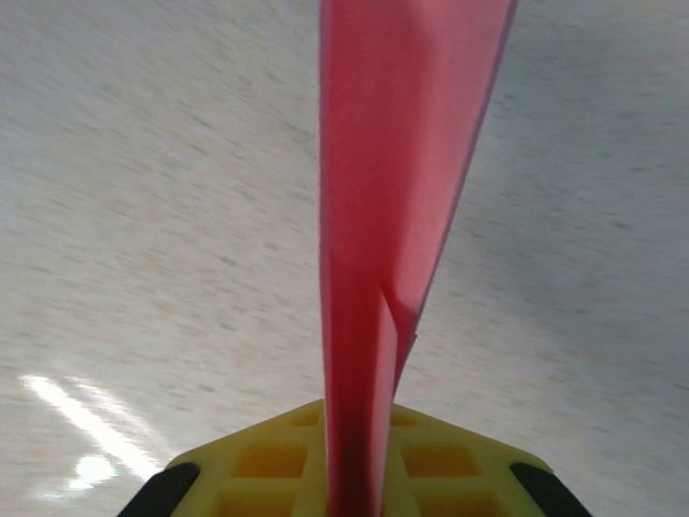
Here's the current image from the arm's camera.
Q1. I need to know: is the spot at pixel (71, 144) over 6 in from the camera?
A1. yep

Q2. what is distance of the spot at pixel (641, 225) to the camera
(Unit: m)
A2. The spot at pixel (641, 225) sits about 0.262 m away.

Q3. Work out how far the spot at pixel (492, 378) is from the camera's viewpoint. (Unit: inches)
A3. Its depth is about 9.7 in.

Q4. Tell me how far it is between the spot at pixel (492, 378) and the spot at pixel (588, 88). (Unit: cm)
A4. Just about 19.9 cm.

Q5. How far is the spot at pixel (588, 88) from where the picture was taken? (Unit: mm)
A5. I'd estimate 275 mm.

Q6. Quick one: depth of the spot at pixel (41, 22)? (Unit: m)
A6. The camera is 0.274 m from the spot at pixel (41, 22).

